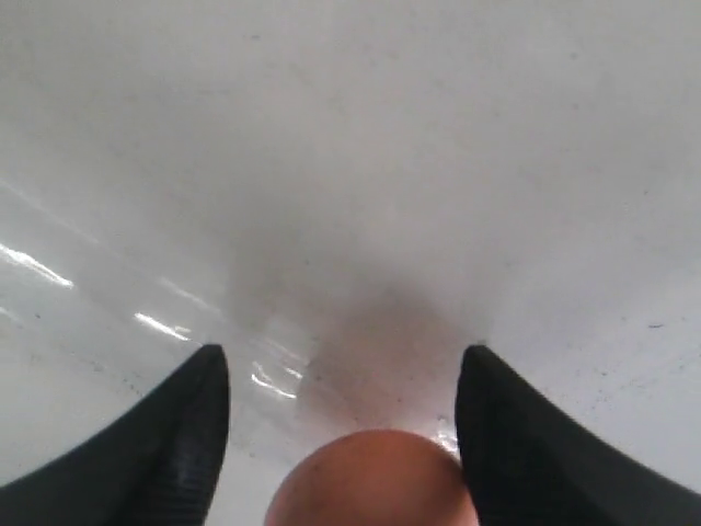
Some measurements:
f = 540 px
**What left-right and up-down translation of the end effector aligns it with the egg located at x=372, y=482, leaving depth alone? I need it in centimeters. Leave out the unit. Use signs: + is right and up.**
0.5, -1.0

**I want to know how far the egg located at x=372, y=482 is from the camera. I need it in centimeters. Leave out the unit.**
10.7

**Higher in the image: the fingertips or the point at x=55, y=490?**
the fingertips

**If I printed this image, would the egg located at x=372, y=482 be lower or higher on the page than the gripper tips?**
lower

